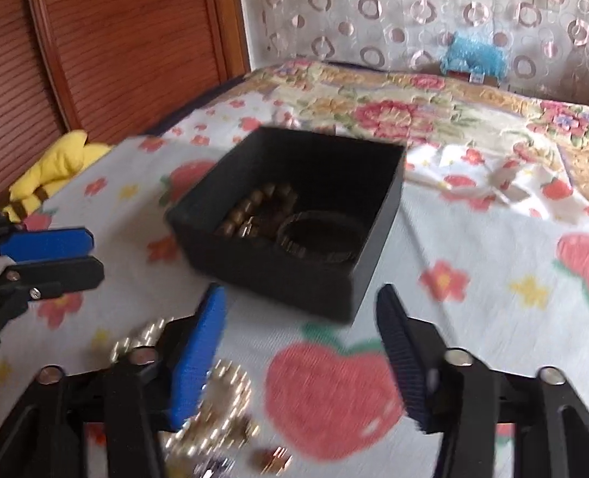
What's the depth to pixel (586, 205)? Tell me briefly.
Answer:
Close to 0.453 metres.
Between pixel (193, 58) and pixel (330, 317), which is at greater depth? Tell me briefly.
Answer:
Pixel (193, 58) is deeper.
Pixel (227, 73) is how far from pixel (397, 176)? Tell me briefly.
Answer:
Best guess: 1.285 metres.
